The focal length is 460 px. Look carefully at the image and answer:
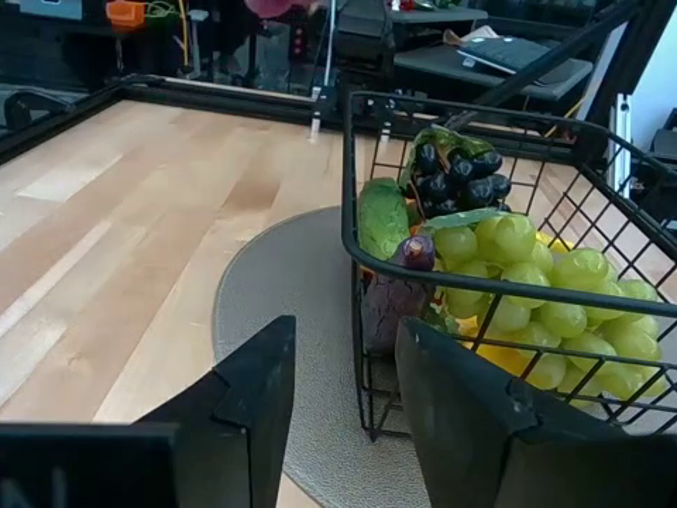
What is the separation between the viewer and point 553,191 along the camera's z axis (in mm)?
632

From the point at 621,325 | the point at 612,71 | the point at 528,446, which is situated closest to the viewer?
the point at 528,446

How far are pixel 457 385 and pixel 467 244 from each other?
0.208 m

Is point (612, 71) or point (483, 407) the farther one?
point (612, 71)

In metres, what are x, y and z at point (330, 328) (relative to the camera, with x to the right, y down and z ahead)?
(-0.006, 0.054, 0.333)

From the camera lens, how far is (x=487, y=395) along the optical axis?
0.068 m

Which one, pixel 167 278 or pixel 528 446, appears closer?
pixel 528 446

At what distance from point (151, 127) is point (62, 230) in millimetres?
302

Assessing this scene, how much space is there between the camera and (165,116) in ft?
2.276

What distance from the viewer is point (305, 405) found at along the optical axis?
270mm

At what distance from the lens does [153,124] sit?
655 mm

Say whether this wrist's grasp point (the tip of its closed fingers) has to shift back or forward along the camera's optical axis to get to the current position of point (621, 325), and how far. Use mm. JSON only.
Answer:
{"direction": "forward", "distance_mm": 141}

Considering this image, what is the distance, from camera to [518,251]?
255mm

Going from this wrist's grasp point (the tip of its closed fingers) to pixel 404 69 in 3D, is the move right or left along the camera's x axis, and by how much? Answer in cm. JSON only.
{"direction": "right", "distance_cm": 14.0}

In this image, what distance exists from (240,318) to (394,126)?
483 millimetres

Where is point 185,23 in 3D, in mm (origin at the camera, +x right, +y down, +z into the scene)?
(-690, -1039, 2009)

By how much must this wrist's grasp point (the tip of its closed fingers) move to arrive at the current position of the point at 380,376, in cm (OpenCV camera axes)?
(2.4, 5.9, 18.6)

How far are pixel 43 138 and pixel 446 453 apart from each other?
621 mm

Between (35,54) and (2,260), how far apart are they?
2.760m

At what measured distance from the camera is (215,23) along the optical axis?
2107 mm

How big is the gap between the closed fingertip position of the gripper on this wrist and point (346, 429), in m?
0.171

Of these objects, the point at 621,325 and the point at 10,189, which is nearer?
the point at 621,325

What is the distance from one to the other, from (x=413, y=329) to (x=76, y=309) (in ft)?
0.986

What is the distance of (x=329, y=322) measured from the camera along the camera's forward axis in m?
0.338

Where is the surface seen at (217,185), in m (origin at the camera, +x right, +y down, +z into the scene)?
(-0.137, -0.077, 0.509)

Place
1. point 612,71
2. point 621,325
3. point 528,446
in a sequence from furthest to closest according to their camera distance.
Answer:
point 612,71 → point 621,325 → point 528,446

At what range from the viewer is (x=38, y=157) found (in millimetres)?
506
